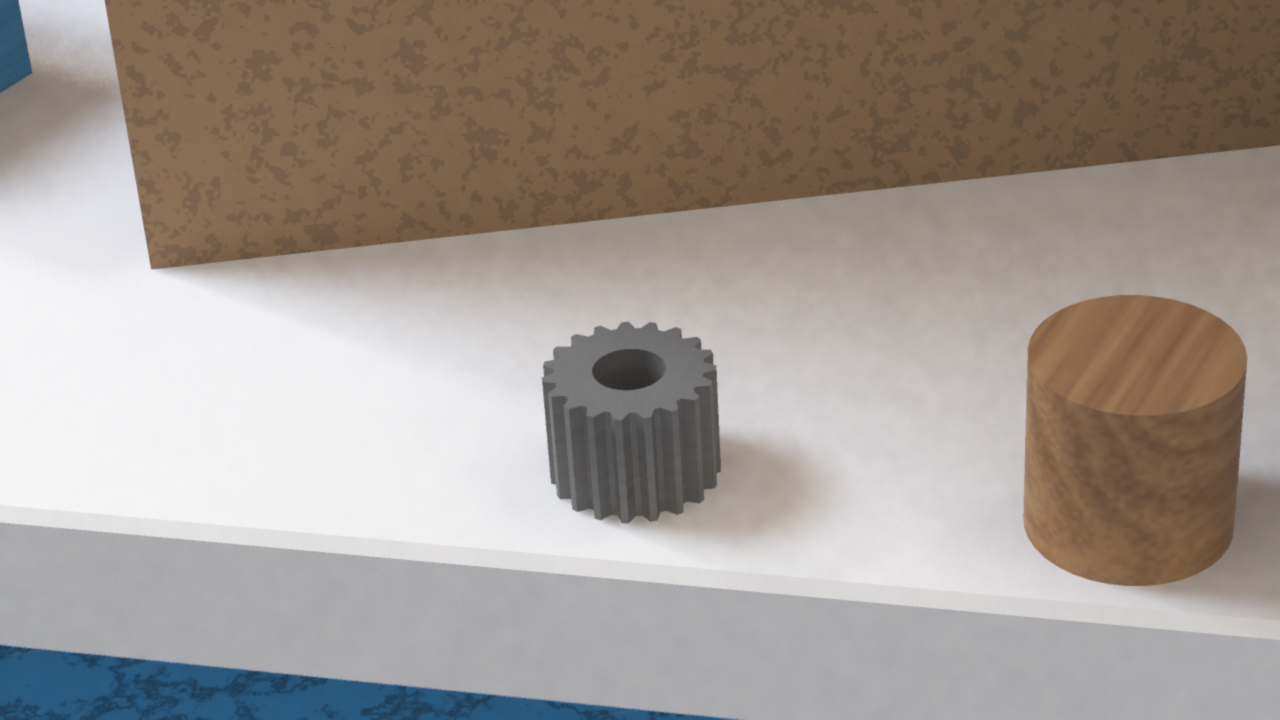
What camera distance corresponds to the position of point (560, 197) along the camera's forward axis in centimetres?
53.1

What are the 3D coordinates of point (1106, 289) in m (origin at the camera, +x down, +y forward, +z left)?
(-0.012, 0.506, -0.081)

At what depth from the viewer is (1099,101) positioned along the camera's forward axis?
534 mm

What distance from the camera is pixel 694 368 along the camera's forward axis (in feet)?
1.498

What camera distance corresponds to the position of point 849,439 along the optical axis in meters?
0.473

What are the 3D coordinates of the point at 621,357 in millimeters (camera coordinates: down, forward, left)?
(0, 463, 3)

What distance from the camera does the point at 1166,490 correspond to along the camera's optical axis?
1.403ft

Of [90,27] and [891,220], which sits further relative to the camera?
[90,27]

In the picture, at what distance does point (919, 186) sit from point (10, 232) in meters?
0.170

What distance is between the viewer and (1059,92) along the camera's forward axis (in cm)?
53.2

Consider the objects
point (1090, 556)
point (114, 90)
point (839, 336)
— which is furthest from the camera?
point (114, 90)

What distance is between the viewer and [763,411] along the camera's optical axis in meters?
0.481

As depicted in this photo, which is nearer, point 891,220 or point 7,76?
point 891,220

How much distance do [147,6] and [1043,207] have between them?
0.165 meters

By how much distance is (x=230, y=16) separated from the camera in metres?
0.503

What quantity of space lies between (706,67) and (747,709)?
0.407 feet

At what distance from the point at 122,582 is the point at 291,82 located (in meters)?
0.097
